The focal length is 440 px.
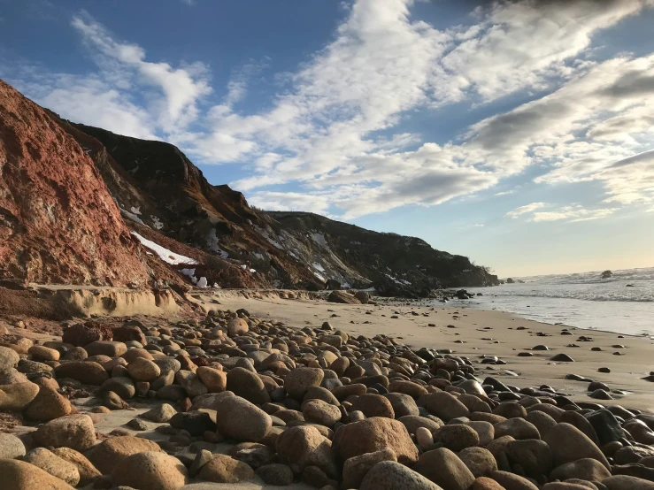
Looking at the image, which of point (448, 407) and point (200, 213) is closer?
point (448, 407)

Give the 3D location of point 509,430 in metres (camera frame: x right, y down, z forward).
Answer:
(1.21, 1.23, 2.89)

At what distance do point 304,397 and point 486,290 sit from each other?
181ft

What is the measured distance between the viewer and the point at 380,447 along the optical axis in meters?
2.28

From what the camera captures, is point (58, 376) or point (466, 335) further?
point (466, 335)

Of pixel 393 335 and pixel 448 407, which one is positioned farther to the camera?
pixel 393 335

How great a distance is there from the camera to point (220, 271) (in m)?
22.0

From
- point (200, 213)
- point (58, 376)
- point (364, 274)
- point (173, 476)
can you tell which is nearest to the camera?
point (173, 476)

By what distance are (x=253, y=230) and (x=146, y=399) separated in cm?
3579

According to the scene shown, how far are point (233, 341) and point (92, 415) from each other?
3.13 metres

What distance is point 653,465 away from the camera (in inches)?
101

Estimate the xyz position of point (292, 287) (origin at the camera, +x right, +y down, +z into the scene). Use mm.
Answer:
(-2393, 2976, 30281)

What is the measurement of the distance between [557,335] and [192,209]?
26547 millimetres

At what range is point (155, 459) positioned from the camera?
1914 millimetres

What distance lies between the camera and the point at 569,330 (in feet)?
36.2

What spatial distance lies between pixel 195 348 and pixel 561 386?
14.4ft

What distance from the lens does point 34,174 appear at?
9570 millimetres

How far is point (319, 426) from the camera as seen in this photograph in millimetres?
2697

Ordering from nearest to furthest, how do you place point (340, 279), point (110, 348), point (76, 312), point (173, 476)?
point (173, 476) → point (110, 348) → point (76, 312) → point (340, 279)

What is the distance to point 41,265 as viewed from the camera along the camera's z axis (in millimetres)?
8031

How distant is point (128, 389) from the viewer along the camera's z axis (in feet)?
10.6

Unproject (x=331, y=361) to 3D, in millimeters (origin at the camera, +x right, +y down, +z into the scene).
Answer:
(51, 1333, 5004)

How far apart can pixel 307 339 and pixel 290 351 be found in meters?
1.36
